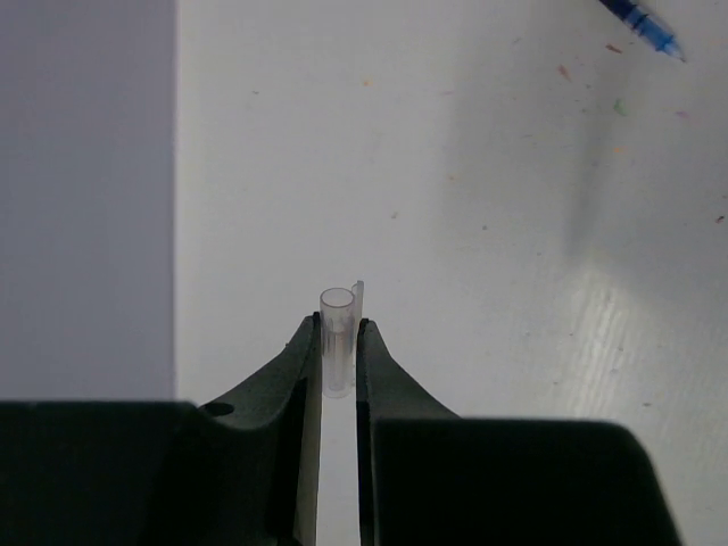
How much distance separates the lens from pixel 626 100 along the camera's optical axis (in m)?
0.242

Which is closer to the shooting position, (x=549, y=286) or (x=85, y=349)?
(x=549, y=286)

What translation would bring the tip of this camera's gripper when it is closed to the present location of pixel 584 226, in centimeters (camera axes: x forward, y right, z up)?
(11.5, 13.8, 4.7)

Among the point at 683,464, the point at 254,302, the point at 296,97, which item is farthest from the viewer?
the point at 254,302

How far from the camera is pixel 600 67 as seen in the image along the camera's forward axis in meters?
0.248

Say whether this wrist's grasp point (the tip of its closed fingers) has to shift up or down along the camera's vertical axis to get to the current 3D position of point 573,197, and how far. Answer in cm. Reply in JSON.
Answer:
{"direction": "up", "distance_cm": 6.5}

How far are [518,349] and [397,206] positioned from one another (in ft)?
0.454

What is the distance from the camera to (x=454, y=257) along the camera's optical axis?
0.322 m

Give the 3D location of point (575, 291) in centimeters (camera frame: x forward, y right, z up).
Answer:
(27.2, 13.1, -1.0)

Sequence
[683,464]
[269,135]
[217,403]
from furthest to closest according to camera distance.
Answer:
[269,135] > [683,464] > [217,403]

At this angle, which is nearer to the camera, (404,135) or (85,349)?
(404,135)

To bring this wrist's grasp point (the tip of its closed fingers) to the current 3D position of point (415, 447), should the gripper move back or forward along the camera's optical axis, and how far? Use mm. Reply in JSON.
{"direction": "back", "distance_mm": 108}

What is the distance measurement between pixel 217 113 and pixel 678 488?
52.1cm

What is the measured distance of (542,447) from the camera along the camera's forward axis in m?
0.034

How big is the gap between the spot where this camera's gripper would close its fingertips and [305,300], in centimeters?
28.5

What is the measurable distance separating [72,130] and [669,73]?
52.3 cm

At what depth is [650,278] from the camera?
0.246 m

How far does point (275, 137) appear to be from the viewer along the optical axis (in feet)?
1.399

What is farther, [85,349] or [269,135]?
[85,349]

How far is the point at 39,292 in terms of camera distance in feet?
1.559

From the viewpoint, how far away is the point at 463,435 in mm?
34

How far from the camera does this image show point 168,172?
553 millimetres

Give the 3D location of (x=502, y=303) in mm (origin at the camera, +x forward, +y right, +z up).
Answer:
(303, 95, -19)

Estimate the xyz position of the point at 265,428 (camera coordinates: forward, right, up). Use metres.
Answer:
(0.060, -0.013, -0.021)

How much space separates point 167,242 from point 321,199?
0.912 ft

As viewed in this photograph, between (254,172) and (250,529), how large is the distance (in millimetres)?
430

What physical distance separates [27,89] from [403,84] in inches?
14.59
